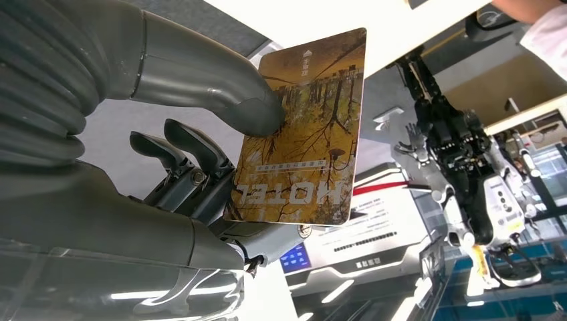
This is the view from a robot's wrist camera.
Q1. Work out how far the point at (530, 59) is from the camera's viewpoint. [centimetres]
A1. Roughly 243.8 centimetres.

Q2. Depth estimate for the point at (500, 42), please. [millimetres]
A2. Roughly 2580 millimetres.

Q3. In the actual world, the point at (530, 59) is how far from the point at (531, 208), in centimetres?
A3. Roughly 139.2 centimetres.

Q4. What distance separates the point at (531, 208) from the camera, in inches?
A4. Roughly 74.4 inches.

